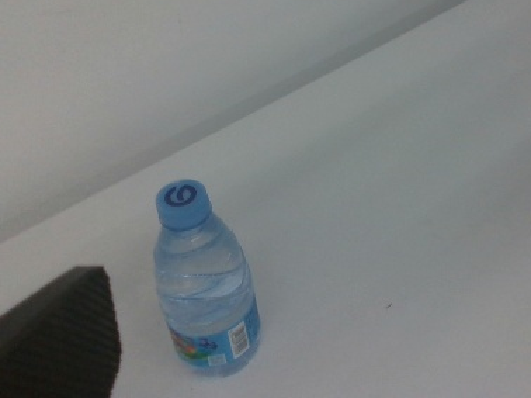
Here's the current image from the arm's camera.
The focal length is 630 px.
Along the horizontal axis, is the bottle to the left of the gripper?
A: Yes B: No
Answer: A
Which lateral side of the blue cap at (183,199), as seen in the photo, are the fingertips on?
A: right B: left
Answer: A
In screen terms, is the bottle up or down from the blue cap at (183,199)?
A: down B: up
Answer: A
